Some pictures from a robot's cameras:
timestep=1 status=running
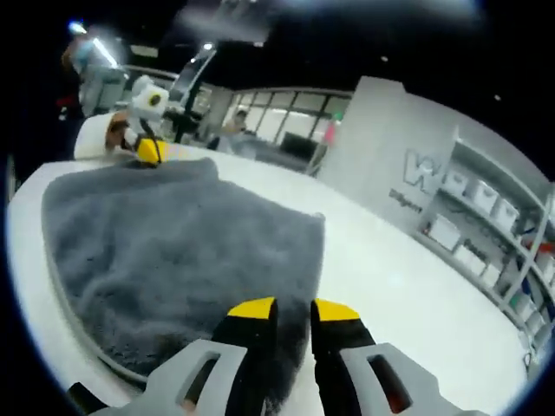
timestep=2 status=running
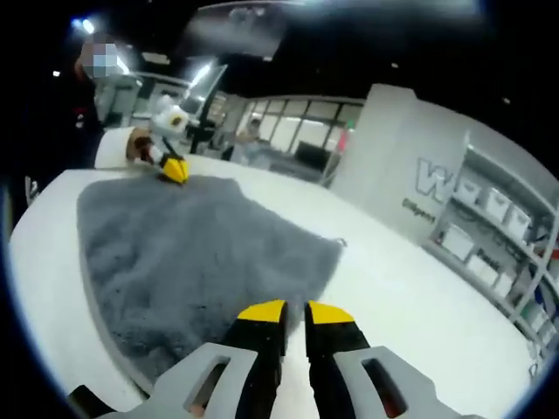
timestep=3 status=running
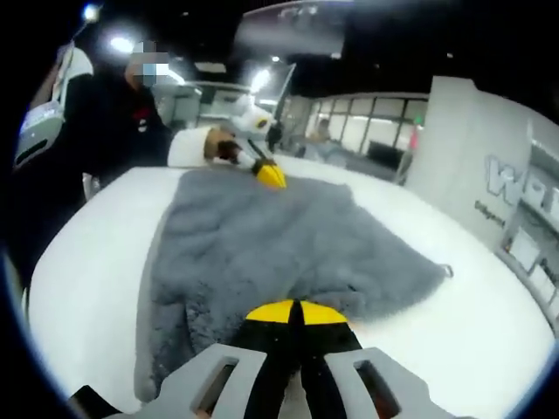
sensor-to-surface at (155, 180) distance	0.26 metres
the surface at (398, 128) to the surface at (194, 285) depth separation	3.07 metres
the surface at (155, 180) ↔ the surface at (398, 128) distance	4.28 metres
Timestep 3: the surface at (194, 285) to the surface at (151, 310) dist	0.04 metres
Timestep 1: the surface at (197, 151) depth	0.56 metres
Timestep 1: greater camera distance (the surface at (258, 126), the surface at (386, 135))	The surface at (258, 126)
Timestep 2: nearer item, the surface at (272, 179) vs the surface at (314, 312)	The surface at (314, 312)
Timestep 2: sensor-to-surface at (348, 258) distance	0.33 metres
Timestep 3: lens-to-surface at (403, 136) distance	3.08 metres
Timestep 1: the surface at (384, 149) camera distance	2.26 metres
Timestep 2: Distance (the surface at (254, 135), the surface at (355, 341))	3.35 metres
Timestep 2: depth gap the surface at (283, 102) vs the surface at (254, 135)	1.84 metres
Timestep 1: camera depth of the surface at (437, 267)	0.46 metres
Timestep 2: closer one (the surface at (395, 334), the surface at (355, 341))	The surface at (355, 341)
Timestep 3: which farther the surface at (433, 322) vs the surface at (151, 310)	The surface at (433, 322)
